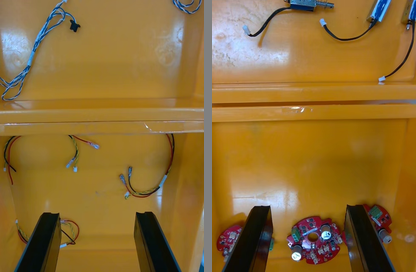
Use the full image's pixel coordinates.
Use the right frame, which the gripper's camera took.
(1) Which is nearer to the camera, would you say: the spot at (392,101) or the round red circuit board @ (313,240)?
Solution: That would be the spot at (392,101).
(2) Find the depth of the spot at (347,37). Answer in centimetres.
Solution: That's 21.3cm.
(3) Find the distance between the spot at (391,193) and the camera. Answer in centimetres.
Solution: Looks like 27.8cm.
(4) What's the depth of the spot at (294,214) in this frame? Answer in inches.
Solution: Its depth is about 11.0in.
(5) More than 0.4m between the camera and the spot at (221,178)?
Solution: no
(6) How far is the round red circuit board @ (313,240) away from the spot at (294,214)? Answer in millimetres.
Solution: approx 62mm
